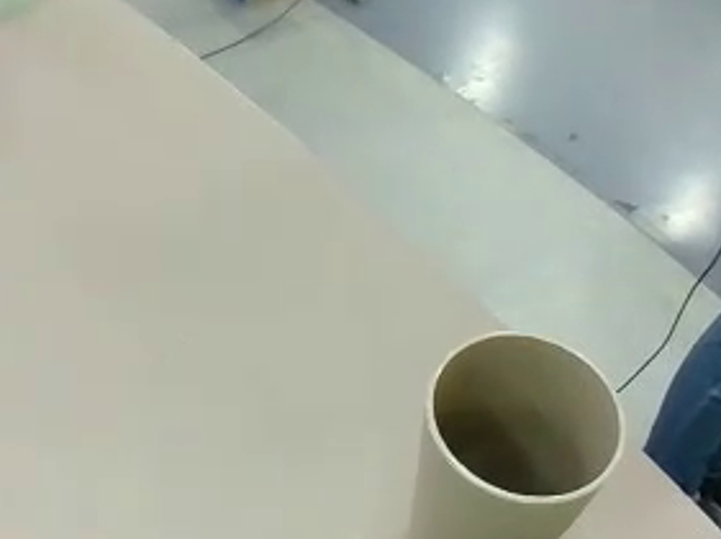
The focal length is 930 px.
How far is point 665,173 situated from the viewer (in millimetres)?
2186

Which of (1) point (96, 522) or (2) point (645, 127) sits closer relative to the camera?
(1) point (96, 522)

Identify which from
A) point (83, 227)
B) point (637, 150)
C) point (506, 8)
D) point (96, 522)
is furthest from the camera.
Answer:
point (506, 8)

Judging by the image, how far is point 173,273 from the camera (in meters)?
0.64

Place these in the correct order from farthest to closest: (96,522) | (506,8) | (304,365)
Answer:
1. (506,8)
2. (304,365)
3. (96,522)

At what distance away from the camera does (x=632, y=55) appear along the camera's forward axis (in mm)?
2524

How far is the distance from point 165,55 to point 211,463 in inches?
16.90

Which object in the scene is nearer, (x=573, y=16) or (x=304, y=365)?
(x=304, y=365)

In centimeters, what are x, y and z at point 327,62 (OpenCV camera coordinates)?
(-7.6, -53.5, 236.6)

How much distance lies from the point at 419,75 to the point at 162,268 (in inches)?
71.27

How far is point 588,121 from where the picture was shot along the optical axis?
7.505 ft

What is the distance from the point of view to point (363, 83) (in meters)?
2.32

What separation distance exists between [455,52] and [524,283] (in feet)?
2.69

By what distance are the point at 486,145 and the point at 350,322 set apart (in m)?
1.63

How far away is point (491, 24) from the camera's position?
100.61 inches

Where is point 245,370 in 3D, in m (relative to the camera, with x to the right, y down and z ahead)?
(-0.074, 0.065, 0.588)

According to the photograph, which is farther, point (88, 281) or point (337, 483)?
point (88, 281)

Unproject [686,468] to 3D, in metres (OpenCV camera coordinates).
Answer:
(0.541, 0.307, 1.433)

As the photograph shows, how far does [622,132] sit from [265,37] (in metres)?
0.96

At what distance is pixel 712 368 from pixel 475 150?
101.2cm

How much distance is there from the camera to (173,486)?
20.73 inches

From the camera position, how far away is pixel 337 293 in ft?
2.10

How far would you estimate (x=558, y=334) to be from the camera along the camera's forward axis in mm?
1809
